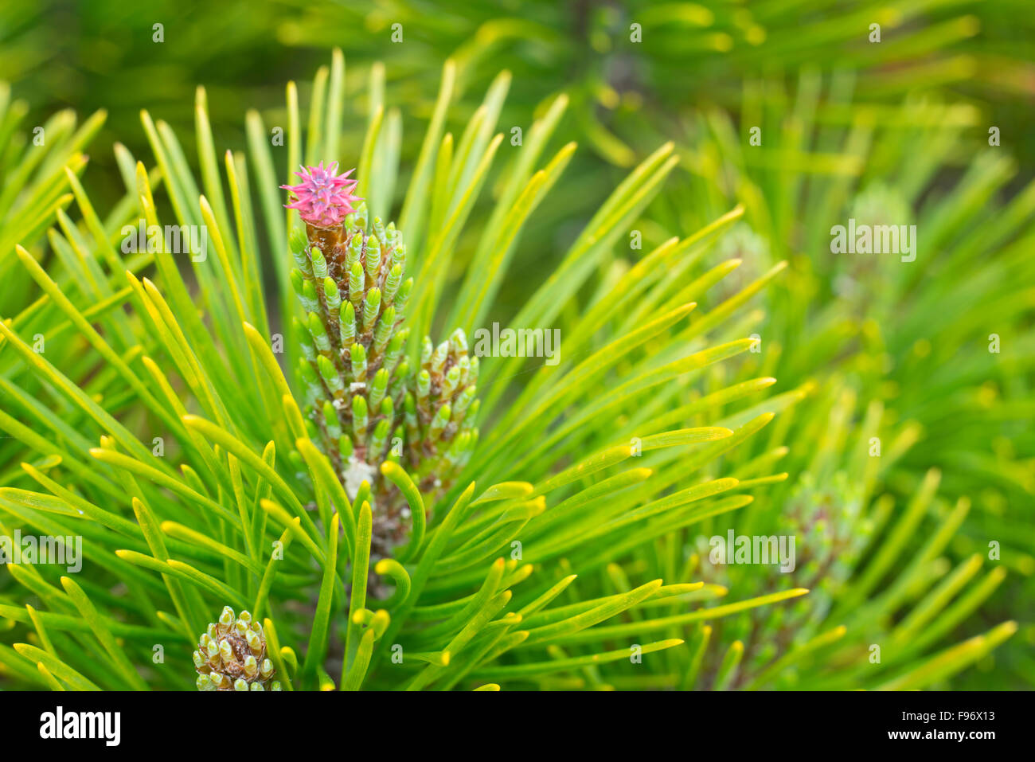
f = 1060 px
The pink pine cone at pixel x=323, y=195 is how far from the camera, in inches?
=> 4.8
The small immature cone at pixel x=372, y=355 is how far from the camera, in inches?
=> 5.4
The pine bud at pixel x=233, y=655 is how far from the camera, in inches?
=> 5.1
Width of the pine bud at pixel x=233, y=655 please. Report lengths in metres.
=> 0.010
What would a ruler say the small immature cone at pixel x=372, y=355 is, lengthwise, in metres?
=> 0.049
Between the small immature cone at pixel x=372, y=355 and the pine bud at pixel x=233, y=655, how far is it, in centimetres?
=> 4.1
